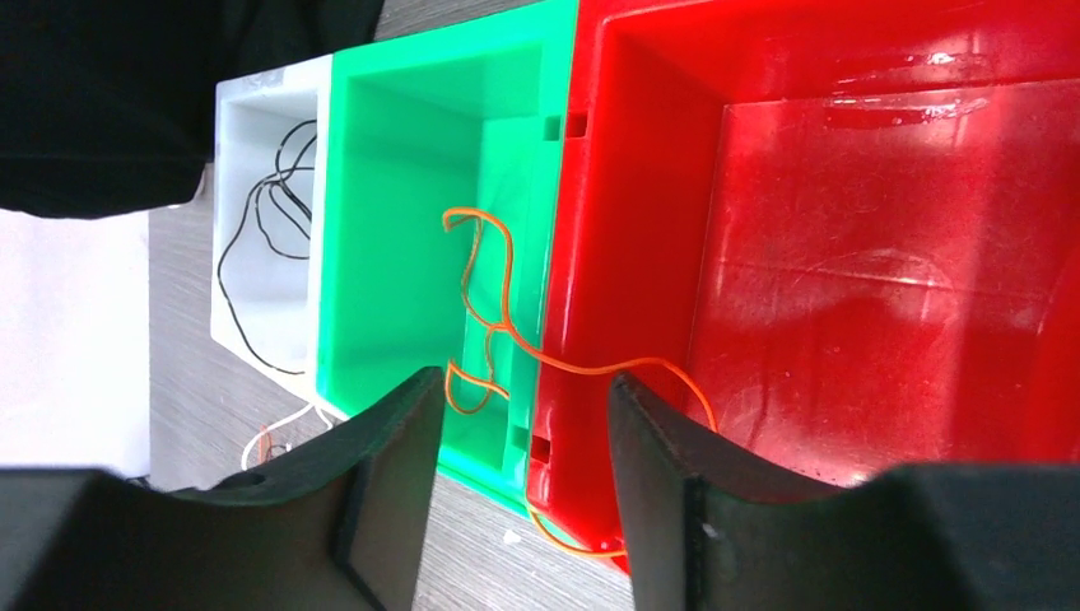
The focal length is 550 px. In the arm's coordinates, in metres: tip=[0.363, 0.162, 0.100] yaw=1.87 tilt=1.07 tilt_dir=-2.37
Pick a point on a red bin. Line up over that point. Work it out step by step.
Red bin: at (819, 222)
Going straight down, the gripper lands at: (539, 376)
Gap right in the image ≈ 0.056 m
Gap up in the image ≈ 0.047 m
Image right, in the arm's axes = (cos(yaw), sin(yaw)) = (cos(1.87), sin(1.87)) = (-0.295, 0.956)
Image up, in the arm's axes = (-sin(yaw), cos(yaw)) = (-0.956, -0.295)
Move = gap right × image right + gap up × image up = 0.056 × (-0.295, 0.956) + 0.047 × (-0.956, -0.295) = (-0.061, 0.040) m
Goal = tip + move = (0.363, 0.162) + (-0.061, 0.040) = (0.302, 0.202) m
Distance to move = √((-0.061)² + 0.040²) = 0.073 m
Lined up before moving (within 0.02 m)? 0.073 ≥ 0.02, so no
